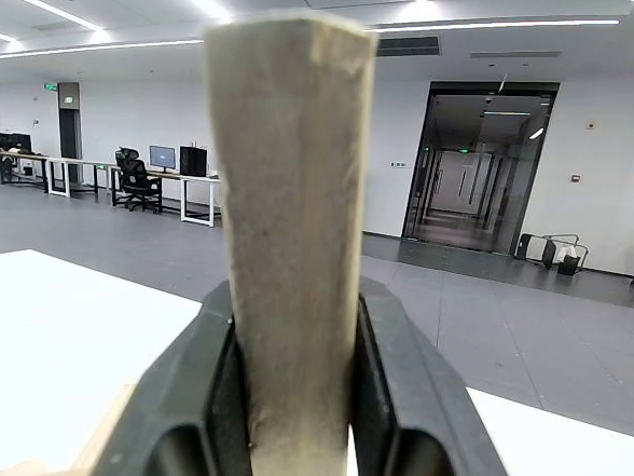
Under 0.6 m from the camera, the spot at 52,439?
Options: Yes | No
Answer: Yes
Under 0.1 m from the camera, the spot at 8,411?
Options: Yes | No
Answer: No
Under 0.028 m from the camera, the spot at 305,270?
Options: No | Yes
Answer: No
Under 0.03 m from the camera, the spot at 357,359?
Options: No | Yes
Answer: No
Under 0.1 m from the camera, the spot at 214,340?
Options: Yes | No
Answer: Yes
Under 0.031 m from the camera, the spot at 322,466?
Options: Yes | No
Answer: No
